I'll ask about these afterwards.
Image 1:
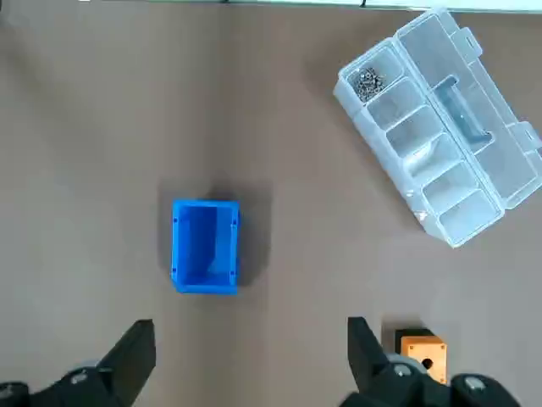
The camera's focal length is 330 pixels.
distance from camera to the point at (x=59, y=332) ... 0.656 metres
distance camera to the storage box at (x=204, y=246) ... 0.646 metres
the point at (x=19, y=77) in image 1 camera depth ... 0.628 metres
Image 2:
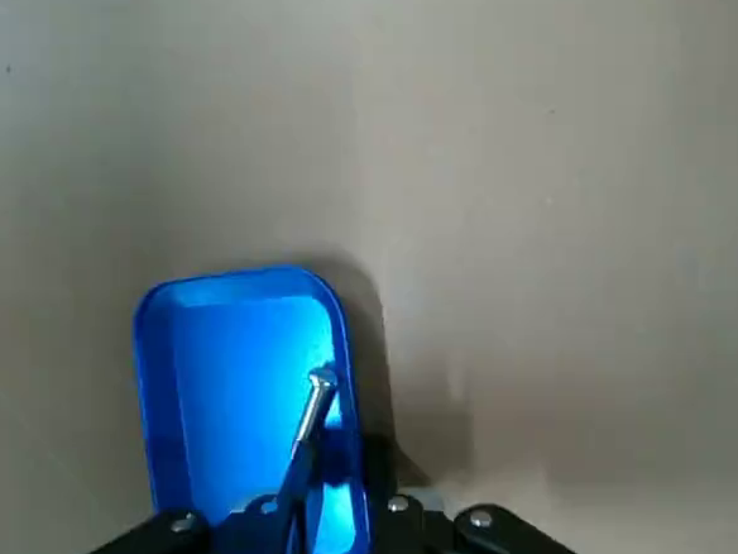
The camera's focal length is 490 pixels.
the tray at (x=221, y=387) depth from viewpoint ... 0.177 metres
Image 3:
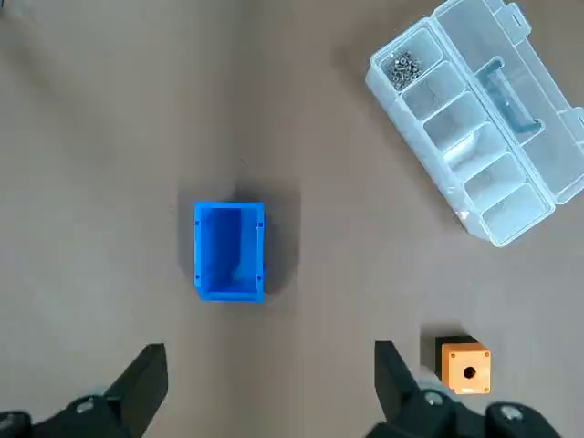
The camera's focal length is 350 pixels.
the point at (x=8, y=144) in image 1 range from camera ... 0.636 metres
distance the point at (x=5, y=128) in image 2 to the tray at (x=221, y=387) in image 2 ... 0.165 metres
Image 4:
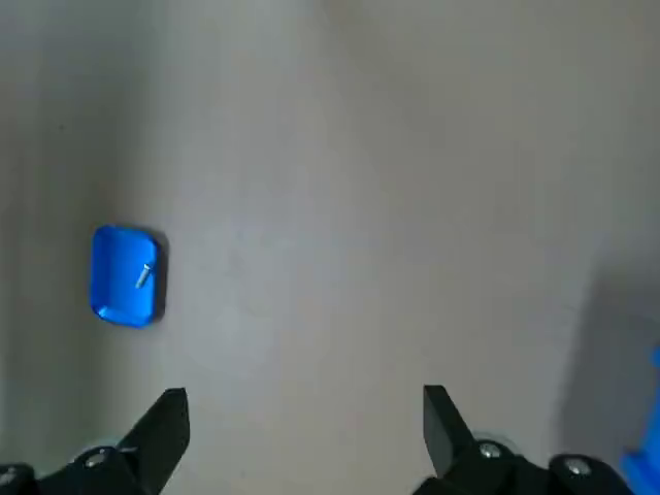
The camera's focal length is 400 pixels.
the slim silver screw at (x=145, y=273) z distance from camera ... 0.433 metres
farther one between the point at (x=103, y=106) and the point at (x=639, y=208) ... the point at (x=103, y=106)
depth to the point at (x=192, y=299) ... 0.431 metres
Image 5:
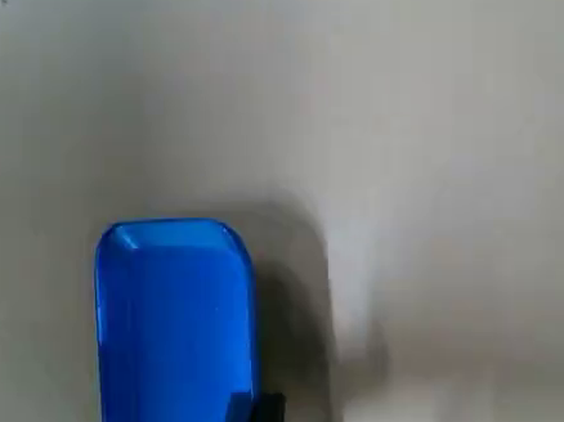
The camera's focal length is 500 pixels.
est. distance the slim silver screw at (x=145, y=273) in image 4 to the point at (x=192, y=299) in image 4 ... 0.059 metres
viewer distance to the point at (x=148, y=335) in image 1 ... 0.132 metres
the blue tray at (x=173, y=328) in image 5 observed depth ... 0.176 metres
